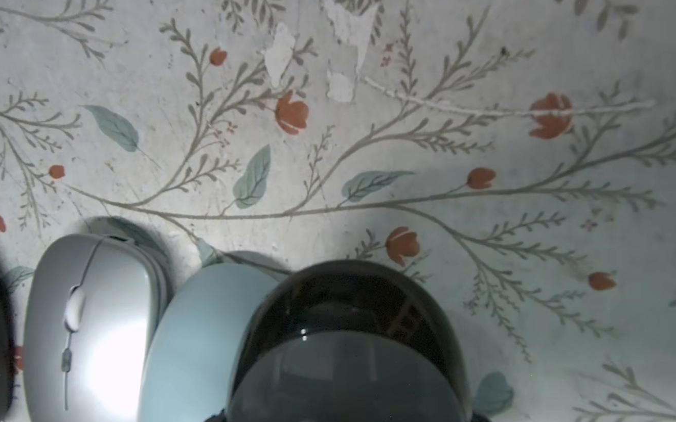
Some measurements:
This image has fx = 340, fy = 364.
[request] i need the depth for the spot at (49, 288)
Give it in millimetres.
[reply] 139 millimetres.
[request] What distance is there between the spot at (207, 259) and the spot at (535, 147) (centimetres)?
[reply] 12.5 centimetres.
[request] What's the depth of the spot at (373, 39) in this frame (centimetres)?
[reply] 11.6 centimetres.
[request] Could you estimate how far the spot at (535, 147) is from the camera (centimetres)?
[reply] 10.7 centimetres.
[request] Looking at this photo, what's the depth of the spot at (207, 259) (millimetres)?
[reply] 140 millimetres.
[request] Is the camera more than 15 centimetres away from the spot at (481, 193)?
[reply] No.
